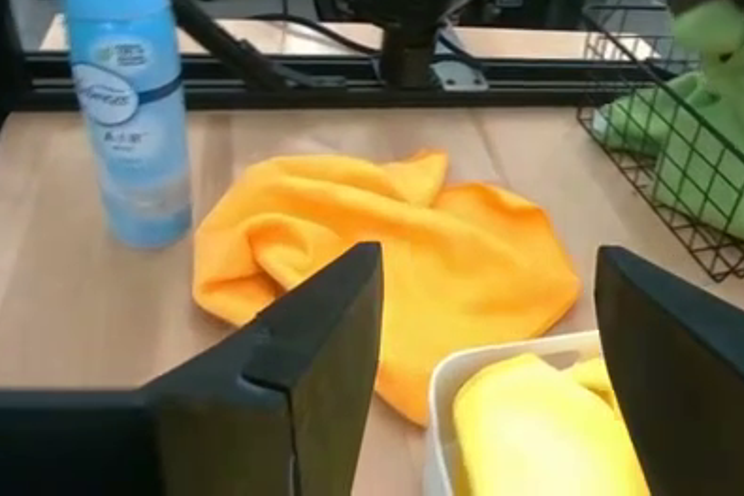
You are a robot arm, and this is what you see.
| the blue bottle distance (gripper tips) (millimeters) | 302 |
| fingertips → the cloth at (x=481, y=285) (millimeters) | 326 |
